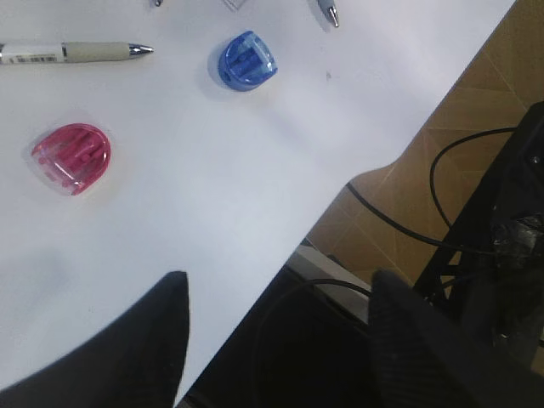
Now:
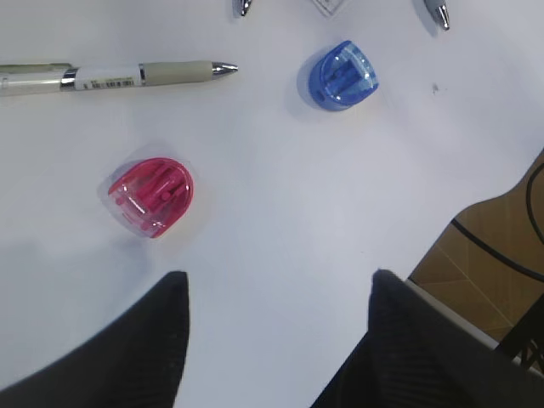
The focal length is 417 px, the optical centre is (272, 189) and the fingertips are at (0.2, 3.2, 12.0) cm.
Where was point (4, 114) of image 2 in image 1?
out of view
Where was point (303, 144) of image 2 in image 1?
[212, 118]
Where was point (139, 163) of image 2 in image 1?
[61, 128]
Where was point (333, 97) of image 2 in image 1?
[238, 77]
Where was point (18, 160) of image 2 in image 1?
out of view
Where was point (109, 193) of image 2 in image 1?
[32, 154]
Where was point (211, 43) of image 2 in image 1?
[129, 27]
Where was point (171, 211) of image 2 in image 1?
[90, 172]
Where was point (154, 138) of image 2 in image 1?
[75, 108]
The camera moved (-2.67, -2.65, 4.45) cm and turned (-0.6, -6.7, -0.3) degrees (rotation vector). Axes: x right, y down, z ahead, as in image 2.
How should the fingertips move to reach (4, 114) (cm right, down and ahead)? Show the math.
Match in image 1: out of view, so can't triangulate
Estimated depth ≈ 21.6 cm
Right of the camera ≈ -13.7 cm
Down from the camera ≈ -3.9 cm
Offset = (right, down, depth) - fingertips = (-13.7, -3.9, 21.6) - (0.2, 3.2, 12.0) = (-13.9, -7.1, 9.6) cm
Between the fingers? no
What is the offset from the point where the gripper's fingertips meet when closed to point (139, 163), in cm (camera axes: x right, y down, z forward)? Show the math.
Match in image 1: (61, 128)
Lens distortion: small
Without the rotation = (61, 128) rotated by (0.6, 6.7, 0.3) degrees = (119, 126)
Disparity in y = 126 - 163 = -37 px
Pixels from centre = 126 - 189 = -63 px
Depth = (focal length × move down - pixels from centre × move ahead) / disparity = (417 × (-2.65) - (-63) × 4.45) / (-37) = (-1105.05 - (-280.35)) / (-37) = -824.7 / (-37) = 22.3 cm
Right of the camera = (x - centre x) × depth / focal length = (139 - 272) × 22.3 / 417 = -7.1 cm
Down from the camera = (y - centre y) × depth / focal length = (163 - 189) × 22.3 / 417 = -1.4 cm
Offset = (right, down, depth) - fingertips = (-7.1, -1.4, 22.3) - (0.2, 3.2, 12.0) = (-7.3, -4.6, 10.3) cm
Between the fingers? no
